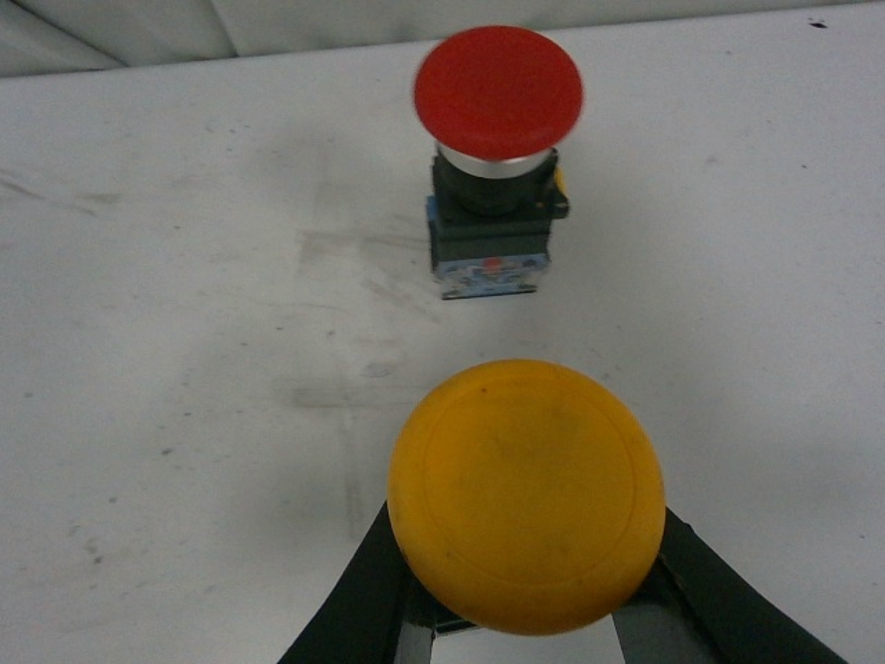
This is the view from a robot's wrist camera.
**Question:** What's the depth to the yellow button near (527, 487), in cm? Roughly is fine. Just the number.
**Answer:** 7

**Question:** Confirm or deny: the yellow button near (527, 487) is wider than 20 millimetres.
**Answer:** yep

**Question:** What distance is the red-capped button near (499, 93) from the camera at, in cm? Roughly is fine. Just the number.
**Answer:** 12

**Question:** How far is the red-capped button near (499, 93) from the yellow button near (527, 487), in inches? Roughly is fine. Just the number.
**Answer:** 3

